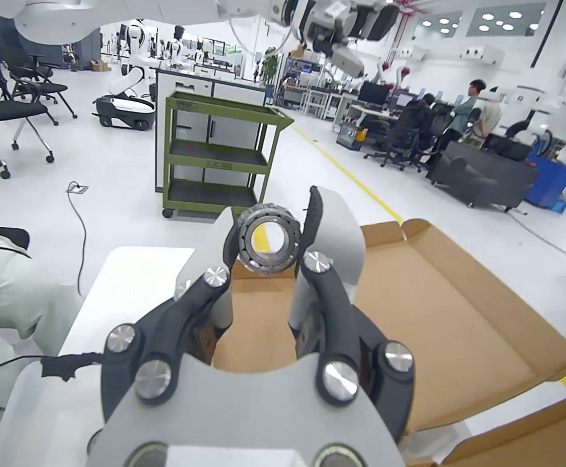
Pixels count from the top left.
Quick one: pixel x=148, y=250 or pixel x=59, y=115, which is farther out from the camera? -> pixel x=59, y=115
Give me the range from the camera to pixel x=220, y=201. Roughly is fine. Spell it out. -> one hundred sixty-two centimetres
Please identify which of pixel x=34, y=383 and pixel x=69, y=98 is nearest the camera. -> pixel x=34, y=383
